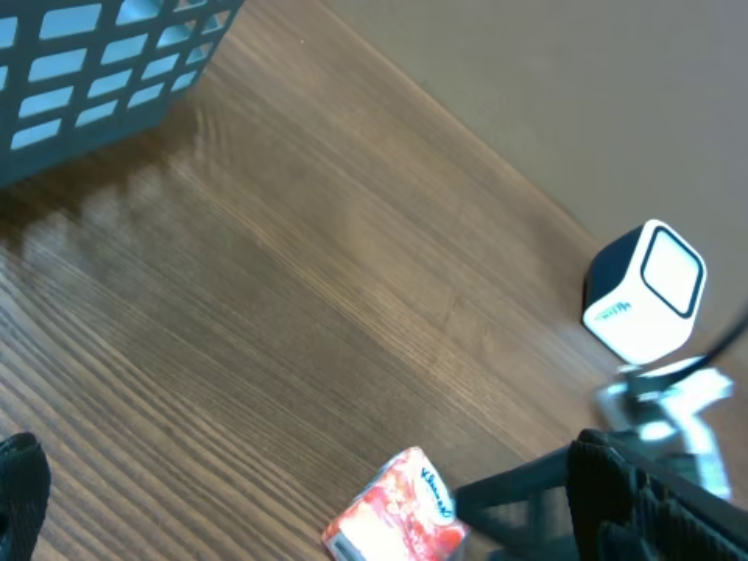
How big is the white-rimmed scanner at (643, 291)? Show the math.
Real size: about 11.7 cm
Opposite edges: (603, 251), (688, 336)
Apparent size = sqrt((688 - 603)^2 + (336 - 251)^2) = 120 px
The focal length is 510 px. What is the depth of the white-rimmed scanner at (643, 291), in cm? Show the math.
Distance from the camera = focal length * real size / apparent size = 510 * 11.7 / 120 = 49.7 cm
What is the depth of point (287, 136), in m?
0.428
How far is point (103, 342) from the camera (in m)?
0.260
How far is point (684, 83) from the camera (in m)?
0.507
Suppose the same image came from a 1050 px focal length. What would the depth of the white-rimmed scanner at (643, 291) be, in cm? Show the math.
Distance from the camera = focal length * real size / apparent size = 1050 * 11.7 / 120 = 102.4 cm
